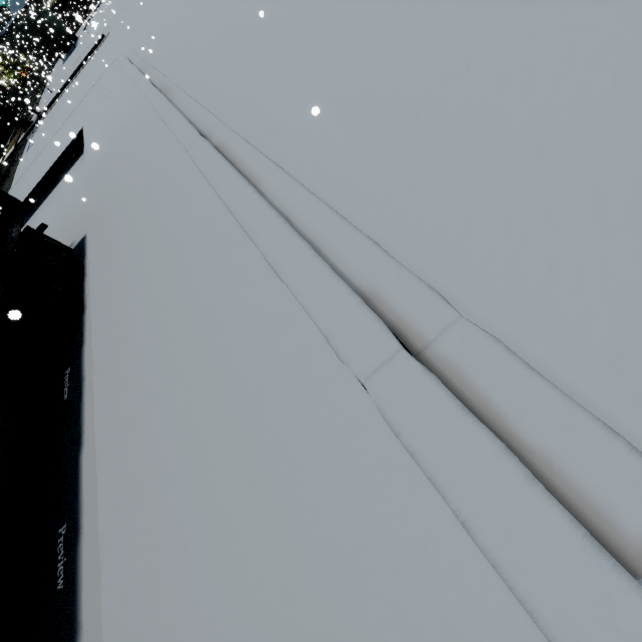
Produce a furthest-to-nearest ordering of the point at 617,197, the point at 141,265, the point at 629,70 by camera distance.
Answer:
the point at 141,265
the point at 629,70
the point at 617,197

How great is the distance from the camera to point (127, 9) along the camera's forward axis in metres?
24.6

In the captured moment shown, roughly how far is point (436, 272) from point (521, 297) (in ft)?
1.83

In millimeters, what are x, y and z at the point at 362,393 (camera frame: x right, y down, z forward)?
(249, 435, 1921)

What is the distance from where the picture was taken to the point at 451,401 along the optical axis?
1637 millimetres

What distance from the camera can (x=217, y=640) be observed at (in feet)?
5.88

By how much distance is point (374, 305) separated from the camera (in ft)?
7.69

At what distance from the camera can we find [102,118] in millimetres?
10195

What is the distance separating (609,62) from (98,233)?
23.0ft

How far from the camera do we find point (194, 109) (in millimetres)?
6340

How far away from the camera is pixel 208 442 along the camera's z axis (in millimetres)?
2402

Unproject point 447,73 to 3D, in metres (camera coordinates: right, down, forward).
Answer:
(1.20, -2.34, 3.04)

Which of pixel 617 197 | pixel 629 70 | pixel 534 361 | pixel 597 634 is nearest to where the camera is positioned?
pixel 597 634

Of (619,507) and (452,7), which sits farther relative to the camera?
(452,7)

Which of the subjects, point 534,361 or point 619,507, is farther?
point 534,361

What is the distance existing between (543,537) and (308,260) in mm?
2113

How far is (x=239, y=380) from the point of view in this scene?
2.50 m

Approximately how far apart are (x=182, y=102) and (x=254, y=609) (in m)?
8.62

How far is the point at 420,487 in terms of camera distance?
1572 millimetres

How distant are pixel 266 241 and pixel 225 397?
1.43 metres

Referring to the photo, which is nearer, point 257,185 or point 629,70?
point 629,70

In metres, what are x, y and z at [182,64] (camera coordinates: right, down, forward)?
(-3.75, -6.92, 8.67)

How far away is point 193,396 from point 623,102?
3702 mm
